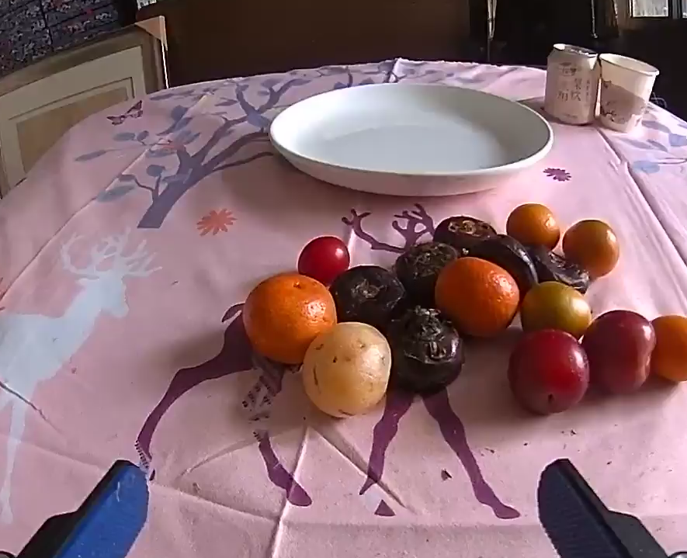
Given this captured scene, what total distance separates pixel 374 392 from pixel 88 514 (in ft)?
0.457

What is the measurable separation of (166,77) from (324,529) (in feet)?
4.157

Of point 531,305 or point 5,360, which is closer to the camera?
point 531,305

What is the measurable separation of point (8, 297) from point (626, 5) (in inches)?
118.52

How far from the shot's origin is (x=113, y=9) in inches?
44.62

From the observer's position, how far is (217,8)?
1111 mm

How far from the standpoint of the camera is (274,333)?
0.223 meters

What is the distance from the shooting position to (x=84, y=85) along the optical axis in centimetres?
112.2

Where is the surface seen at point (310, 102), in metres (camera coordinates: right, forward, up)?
(-0.034, 0.481, 0.188)

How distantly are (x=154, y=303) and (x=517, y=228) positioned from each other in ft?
0.778

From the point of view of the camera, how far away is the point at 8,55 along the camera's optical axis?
3.753 feet

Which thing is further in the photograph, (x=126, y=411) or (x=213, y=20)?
(x=213, y=20)

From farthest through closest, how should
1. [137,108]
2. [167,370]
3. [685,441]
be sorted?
[137,108]
[167,370]
[685,441]

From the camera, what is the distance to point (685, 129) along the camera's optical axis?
480 mm

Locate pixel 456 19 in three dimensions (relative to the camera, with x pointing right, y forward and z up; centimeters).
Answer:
(30.0, 113.5, 70.9)

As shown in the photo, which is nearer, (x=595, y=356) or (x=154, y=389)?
(x=595, y=356)

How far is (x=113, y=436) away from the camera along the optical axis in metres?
0.211

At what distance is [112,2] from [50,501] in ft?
4.684

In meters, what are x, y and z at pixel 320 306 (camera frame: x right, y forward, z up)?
(-0.011, 0.231, -0.013)

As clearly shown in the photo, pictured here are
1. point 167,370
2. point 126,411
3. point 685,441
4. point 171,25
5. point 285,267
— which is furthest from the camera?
point 171,25

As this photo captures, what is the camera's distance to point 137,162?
475mm

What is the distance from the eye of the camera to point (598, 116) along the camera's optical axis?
1.675 ft

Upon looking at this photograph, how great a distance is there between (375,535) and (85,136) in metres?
0.634
